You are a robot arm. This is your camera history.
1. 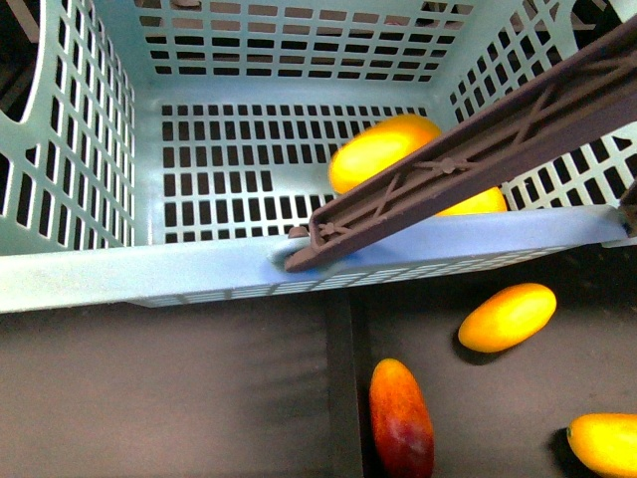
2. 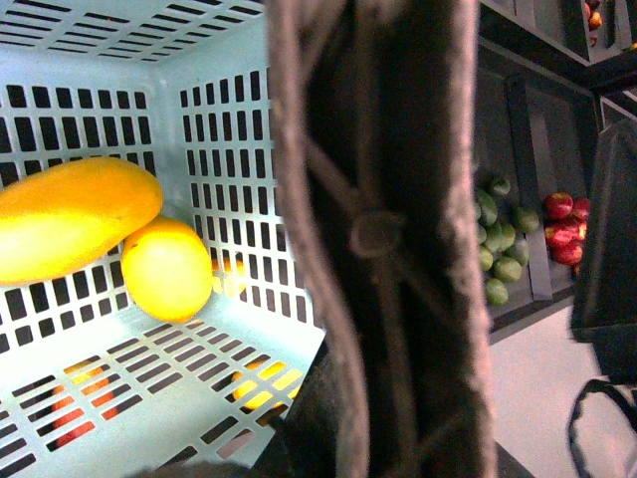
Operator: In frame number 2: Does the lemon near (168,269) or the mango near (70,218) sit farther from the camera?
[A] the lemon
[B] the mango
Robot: A
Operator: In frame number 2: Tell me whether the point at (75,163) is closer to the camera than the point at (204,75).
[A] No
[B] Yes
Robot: B
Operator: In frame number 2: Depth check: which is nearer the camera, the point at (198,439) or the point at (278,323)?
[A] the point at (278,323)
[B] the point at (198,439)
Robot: B
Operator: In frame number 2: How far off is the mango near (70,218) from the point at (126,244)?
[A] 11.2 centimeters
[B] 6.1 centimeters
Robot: B
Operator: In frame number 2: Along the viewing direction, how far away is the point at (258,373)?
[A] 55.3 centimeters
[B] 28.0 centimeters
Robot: B
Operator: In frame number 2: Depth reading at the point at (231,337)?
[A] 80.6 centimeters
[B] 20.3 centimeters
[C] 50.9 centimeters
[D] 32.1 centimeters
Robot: D
